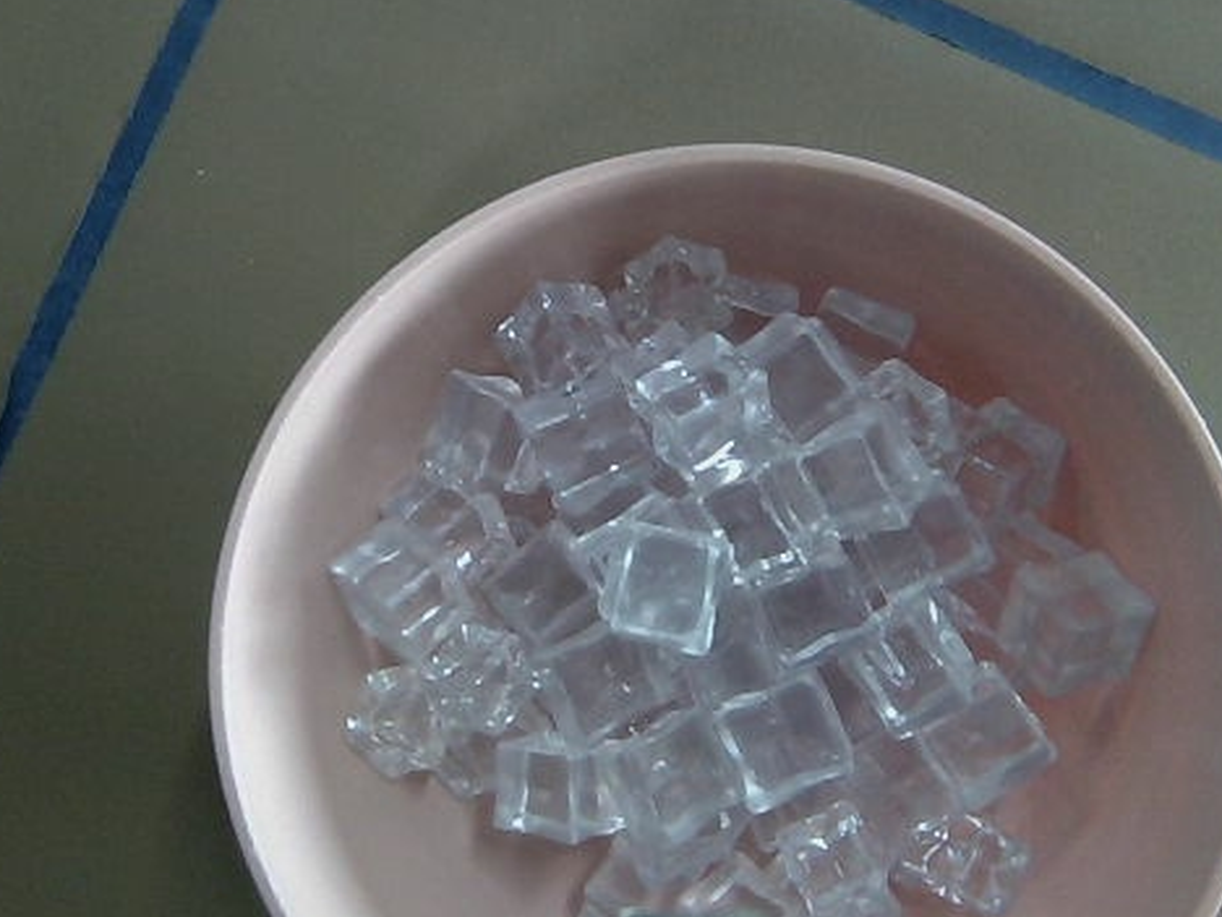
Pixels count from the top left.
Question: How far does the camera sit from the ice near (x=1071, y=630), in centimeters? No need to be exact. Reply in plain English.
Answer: The range from the camera to the ice near (x=1071, y=630) is 26 cm.

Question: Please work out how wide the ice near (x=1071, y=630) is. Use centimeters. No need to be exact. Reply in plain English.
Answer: The ice near (x=1071, y=630) is approximately 3 cm in width.

